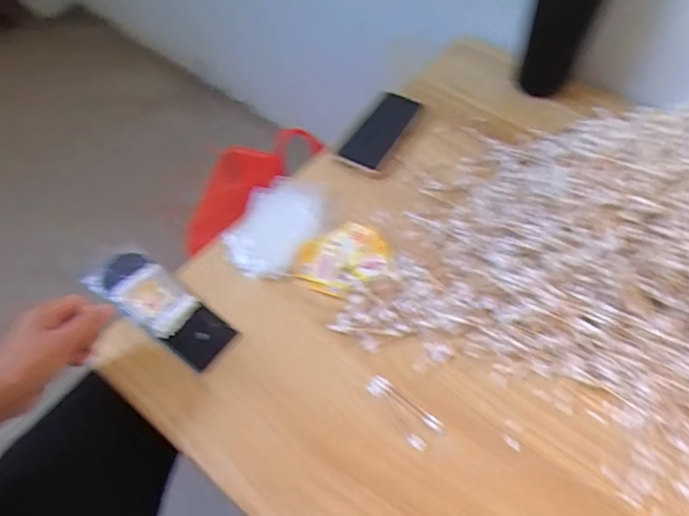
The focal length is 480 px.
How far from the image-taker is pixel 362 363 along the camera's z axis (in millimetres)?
495

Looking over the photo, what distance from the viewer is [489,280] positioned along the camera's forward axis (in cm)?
53.7

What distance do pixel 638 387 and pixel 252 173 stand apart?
696 millimetres

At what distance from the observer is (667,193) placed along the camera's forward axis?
497 mm

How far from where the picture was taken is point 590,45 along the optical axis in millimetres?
706

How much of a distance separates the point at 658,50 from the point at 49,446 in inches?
50.57

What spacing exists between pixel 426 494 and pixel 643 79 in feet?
3.514

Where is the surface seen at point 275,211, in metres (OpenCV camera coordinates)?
(-0.082, -0.055, 0.577)

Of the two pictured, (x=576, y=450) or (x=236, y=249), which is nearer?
(x=576, y=450)

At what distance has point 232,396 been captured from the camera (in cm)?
47.7

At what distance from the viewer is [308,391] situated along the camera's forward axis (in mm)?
476

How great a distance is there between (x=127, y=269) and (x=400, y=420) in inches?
13.31

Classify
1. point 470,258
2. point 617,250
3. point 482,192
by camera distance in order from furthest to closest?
1. point 482,192
2. point 470,258
3. point 617,250

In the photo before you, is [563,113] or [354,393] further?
[563,113]

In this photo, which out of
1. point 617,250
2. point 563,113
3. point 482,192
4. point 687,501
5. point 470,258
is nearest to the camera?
point 687,501

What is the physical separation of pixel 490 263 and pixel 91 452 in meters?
0.458

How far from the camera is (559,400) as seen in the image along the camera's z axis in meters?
0.477

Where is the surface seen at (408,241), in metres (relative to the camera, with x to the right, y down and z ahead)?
(0.076, -0.020, 0.578)

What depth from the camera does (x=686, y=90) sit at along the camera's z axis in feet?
3.382

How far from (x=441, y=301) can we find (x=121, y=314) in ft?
1.137

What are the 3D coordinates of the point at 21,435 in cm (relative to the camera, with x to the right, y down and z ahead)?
(-31.4, 17.2, 47.0)

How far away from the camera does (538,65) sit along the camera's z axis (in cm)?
72.5

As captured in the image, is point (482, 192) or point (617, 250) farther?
point (482, 192)
